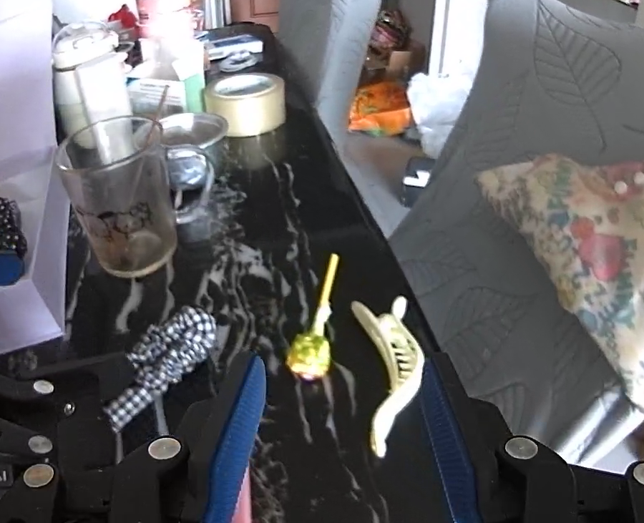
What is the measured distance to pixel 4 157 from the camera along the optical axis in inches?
15.00

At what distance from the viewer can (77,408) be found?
12.6 cm

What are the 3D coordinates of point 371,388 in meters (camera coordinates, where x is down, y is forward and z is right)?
(0.080, 0.266, 0.030)

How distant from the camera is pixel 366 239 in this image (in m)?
0.371

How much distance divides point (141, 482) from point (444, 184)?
1.693 feet

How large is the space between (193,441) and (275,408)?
180mm

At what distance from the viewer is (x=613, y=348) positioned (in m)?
0.242

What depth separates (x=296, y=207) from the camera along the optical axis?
405mm

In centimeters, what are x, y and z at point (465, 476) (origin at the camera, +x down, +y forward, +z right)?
(4.2, 7.5, 2.7)

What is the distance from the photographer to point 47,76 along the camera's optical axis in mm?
406

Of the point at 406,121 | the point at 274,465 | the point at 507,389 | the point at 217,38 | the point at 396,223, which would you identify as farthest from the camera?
the point at 406,121

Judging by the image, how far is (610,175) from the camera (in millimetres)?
275

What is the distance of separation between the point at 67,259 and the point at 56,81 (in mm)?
233

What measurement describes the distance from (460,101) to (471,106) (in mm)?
1564

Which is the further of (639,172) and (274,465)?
(639,172)

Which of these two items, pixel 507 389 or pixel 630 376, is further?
pixel 507 389

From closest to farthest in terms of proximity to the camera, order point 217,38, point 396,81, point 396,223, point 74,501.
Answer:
point 74,501 < point 217,38 < point 396,223 < point 396,81

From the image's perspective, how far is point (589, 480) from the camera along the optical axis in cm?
6.8

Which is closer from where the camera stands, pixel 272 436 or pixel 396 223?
pixel 272 436

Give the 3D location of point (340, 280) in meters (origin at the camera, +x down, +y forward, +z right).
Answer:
(0.015, 0.336, 0.014)

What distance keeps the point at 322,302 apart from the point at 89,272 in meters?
0.213

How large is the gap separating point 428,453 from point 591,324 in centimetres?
13.9

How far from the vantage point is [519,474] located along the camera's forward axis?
6.9 cm
